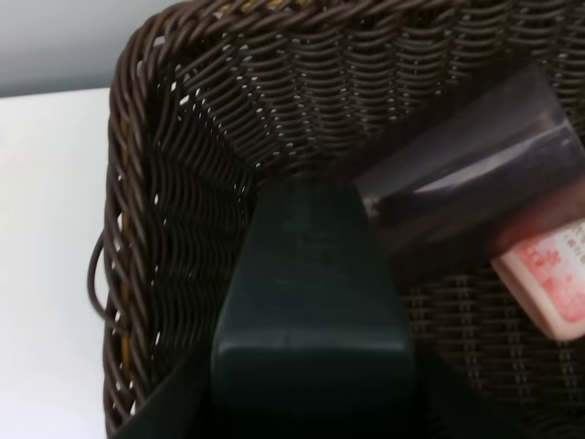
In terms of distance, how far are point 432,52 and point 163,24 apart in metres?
0.101

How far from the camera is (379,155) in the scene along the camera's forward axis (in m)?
0.201

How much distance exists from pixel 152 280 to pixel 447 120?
0.115 m

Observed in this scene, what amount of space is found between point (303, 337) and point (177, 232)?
120mm

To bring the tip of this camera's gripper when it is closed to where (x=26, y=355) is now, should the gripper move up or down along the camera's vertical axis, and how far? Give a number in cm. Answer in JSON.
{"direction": "down", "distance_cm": 3.5}

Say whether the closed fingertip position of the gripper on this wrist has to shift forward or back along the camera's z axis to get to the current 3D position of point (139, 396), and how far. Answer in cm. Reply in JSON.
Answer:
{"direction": "forward", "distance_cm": 5.4}

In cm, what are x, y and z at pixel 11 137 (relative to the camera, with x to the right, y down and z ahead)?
(-15.1, -4.5, 29.7)

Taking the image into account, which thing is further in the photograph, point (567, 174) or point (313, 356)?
point (567, 174)

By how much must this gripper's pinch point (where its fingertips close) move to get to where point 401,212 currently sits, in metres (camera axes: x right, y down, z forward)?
(0.034, -0.034, 0.073)

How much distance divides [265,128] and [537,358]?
15.5 cm

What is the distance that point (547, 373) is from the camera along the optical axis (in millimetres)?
240

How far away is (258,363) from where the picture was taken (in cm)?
9.8

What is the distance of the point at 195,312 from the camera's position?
0.215 m

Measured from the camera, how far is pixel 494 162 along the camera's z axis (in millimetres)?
182

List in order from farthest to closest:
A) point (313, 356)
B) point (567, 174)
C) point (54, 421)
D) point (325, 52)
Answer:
1. point (54, 421)
2. point (325, 52)
3. point (567, 174)
4. point (313, 356)

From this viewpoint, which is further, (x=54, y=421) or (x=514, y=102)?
(x=54, y=421)

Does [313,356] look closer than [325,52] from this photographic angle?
Yes

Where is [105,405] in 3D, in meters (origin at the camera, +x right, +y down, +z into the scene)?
(-0.061, 0.058, 0.178)

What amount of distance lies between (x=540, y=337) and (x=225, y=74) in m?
0.172

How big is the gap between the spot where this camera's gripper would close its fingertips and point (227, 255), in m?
0.130

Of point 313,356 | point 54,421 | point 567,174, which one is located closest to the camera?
point 313,356

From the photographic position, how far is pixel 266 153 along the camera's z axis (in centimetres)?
26.5

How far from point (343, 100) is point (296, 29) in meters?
0.045

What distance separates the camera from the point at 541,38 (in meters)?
0.211

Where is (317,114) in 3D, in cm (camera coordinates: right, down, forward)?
(0.9, -4.8, 24.7)

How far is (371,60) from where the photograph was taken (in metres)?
0.218

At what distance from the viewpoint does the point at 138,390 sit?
178mm
